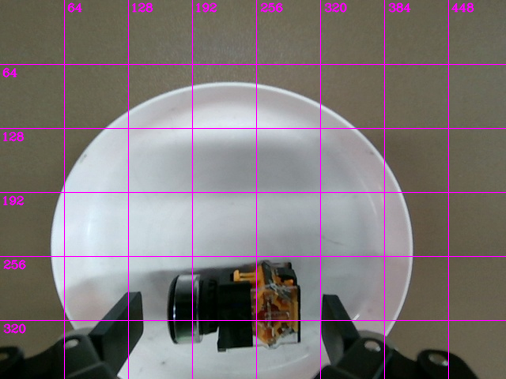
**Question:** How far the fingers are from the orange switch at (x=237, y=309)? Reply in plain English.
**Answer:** Looks like 0.012 metres.

